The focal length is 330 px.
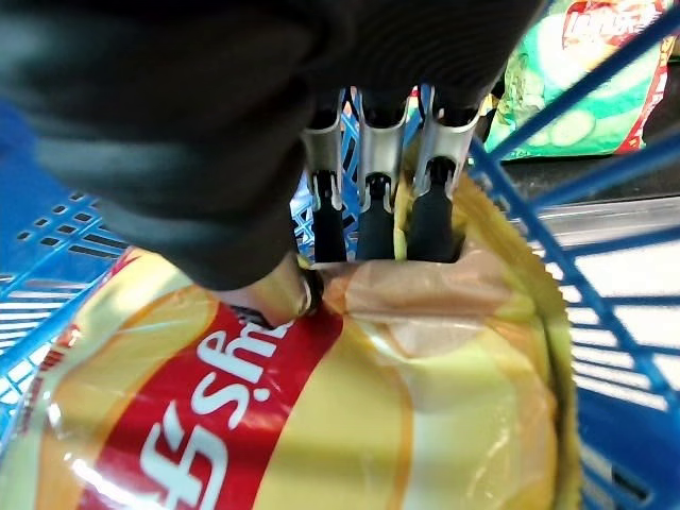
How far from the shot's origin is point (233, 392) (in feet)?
0.254

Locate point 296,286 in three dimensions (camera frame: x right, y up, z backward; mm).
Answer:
(-7, -4, -85)

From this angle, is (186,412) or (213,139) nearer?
(213,139)

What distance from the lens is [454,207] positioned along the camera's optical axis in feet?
0.388

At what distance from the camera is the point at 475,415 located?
72 mm

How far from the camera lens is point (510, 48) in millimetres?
67

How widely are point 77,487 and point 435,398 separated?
79mm

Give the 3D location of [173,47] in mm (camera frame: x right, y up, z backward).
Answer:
(-17, 26, -39)

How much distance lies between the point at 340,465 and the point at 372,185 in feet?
0.298

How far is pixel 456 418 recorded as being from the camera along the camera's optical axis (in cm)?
7.1

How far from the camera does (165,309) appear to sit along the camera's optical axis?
0.102 meters

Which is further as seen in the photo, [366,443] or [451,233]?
[451,233]

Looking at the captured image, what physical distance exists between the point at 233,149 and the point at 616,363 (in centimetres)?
22.3

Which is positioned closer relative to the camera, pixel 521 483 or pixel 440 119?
pixel 521 483

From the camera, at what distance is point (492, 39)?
62 mm

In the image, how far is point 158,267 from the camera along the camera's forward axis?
11.5cm

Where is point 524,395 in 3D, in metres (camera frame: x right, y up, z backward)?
(0.046, -0.028, -0.077)

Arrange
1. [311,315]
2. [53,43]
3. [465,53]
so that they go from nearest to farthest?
[53,43], [465,53], [311,315]

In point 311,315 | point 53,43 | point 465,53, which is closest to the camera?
point 53,43

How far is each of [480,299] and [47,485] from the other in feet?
0.366

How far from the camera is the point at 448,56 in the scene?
64 mm

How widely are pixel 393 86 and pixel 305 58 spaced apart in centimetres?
2.3

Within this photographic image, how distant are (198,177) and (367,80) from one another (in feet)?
0.130
